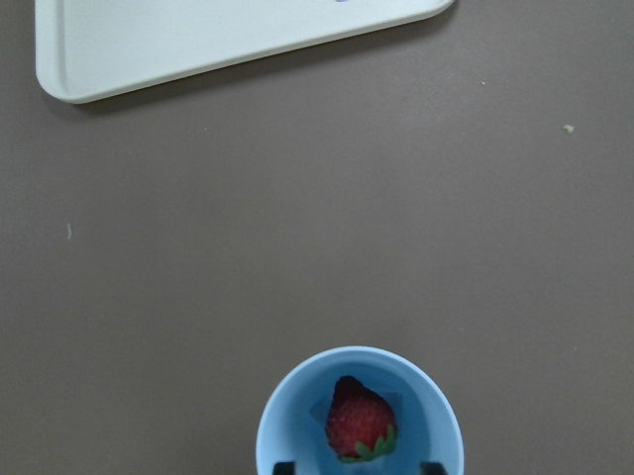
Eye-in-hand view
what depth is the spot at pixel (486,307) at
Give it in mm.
Estimated at 258 millimetres.
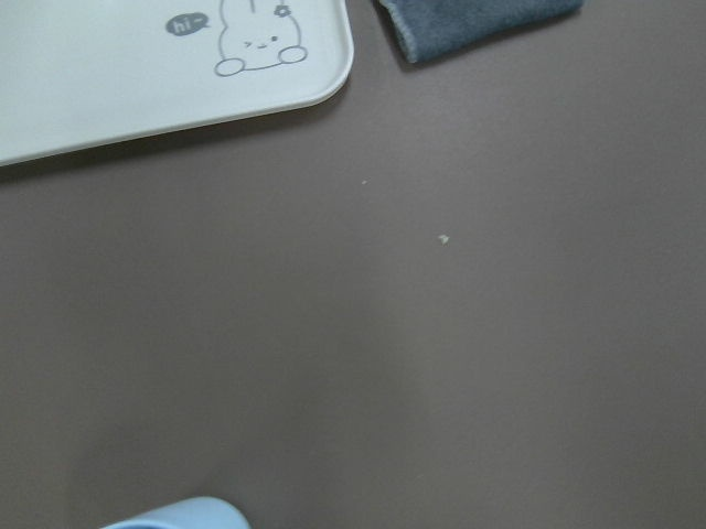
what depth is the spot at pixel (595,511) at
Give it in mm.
Estimated at 270 millimetres.
